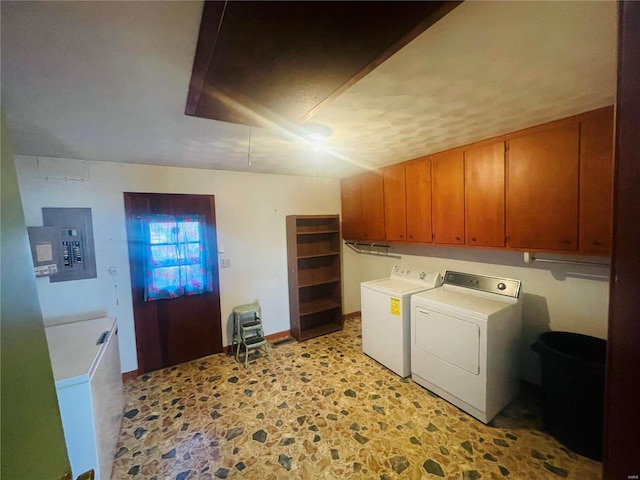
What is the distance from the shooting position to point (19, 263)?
68 centimetres

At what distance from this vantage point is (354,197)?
12.8 ft

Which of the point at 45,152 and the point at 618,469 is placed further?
the point at 45,152

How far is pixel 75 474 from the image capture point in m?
1.46

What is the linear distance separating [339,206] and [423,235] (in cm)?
167

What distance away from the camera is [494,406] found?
6.97 ft

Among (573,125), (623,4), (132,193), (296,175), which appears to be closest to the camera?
(623,4)

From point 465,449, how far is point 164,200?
3.64 metres

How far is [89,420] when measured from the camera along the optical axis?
1.45 metres

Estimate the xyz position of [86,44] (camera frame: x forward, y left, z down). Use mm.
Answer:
(973, 897, -751)

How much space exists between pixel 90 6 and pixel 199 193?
2.45m

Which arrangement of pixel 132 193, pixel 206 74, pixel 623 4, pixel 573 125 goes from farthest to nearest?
pixel 132 193 → pixel 573 125 → pixel 206 74 → pixel 623 4

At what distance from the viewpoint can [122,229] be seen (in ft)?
9.04

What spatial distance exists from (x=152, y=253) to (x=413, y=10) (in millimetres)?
3122

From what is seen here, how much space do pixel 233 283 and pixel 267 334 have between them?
3.04 ft

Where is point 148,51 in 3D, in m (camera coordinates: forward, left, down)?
(1.02, 0.69, -0.76)

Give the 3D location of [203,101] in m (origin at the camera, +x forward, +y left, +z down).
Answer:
(1.39, 0.64, -0.76)

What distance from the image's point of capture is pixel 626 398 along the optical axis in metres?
0.55

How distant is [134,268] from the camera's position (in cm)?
282

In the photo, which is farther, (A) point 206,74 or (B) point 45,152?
(B) point 45,152

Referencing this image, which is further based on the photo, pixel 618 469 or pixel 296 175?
pixel 296 175

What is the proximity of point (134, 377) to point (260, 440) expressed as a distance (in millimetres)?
1834

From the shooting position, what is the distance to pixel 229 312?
337 cm
